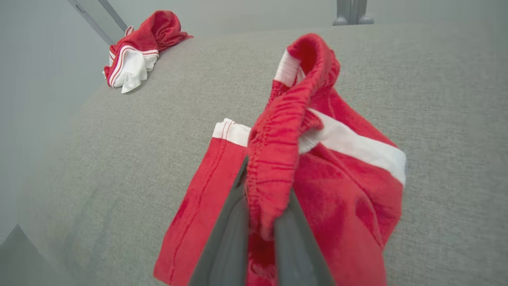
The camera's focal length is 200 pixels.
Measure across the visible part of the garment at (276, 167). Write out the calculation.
True span: about 17.4 cm
Edges: (206, 152), (401, 194)
Apparent span = sqrt((401 - 206)^2 + (194 - 152)^2) = 199 px
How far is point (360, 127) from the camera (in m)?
0.137
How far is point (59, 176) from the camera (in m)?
0.312
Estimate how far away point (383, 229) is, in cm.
12.8
